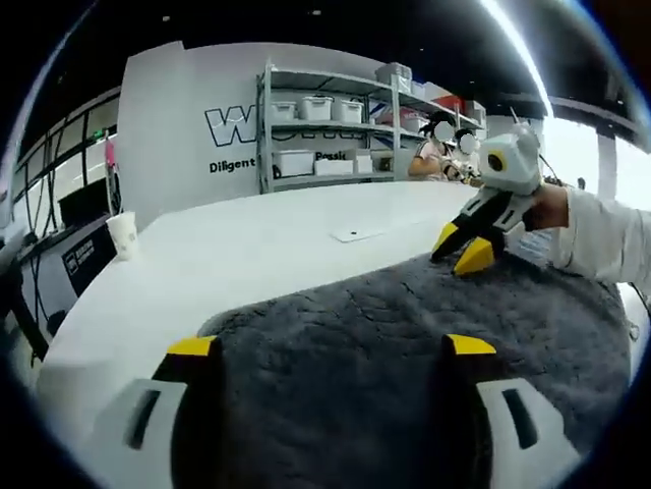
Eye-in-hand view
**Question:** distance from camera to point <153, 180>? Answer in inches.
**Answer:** About 66.6 inches from the camera.

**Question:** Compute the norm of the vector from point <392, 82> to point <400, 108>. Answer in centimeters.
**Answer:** The distance is about 91.5 centimeters.

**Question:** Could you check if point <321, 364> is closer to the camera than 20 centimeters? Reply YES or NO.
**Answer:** YES

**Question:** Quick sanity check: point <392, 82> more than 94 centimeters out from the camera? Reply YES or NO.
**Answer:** YES

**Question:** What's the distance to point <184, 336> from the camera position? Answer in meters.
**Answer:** Its depth is about 0.133 meters.

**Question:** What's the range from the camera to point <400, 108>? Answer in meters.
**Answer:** Roughly 2.804 meters from the viewpoint.

